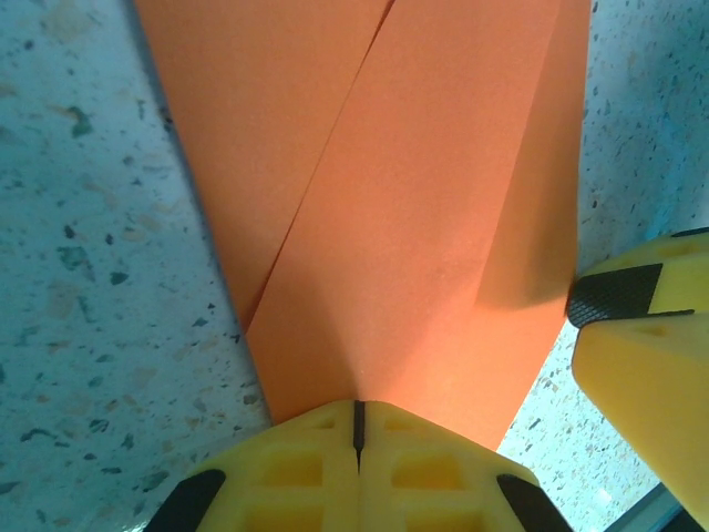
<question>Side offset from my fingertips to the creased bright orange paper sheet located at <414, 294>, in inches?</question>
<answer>Just about 0.5 inches to the right.</answer>
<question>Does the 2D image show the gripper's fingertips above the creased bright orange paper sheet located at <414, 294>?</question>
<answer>No.</answer>
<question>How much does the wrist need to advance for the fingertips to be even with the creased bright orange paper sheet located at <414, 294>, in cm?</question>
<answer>About 1.3 centimeters.</answer>
